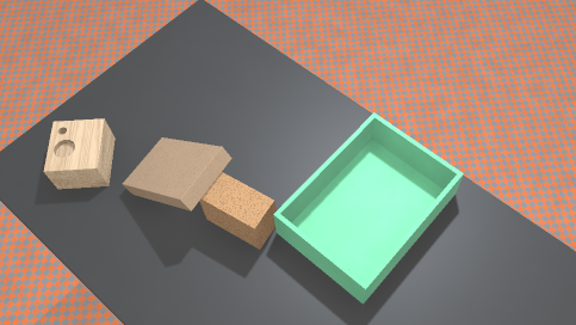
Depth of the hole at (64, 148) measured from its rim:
1 centimetre
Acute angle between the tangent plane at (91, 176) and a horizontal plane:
90°
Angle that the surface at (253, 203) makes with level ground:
0°
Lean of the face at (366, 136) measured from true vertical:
2°
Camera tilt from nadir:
30°
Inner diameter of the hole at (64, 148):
3 centimetres
